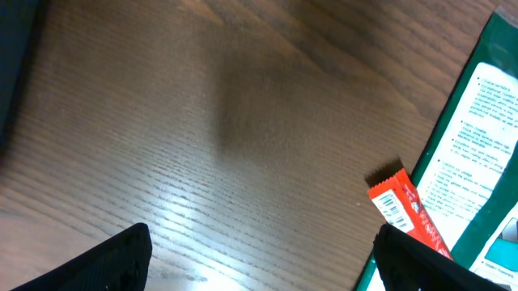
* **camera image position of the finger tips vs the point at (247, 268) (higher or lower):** Higher.
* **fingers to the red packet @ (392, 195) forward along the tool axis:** 8.5 centimetres.
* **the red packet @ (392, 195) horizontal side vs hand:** Right.
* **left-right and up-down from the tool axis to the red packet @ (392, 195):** Right: 9.7 centimetres, then down: 4.4 centimetres.
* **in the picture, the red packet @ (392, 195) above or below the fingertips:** Above.
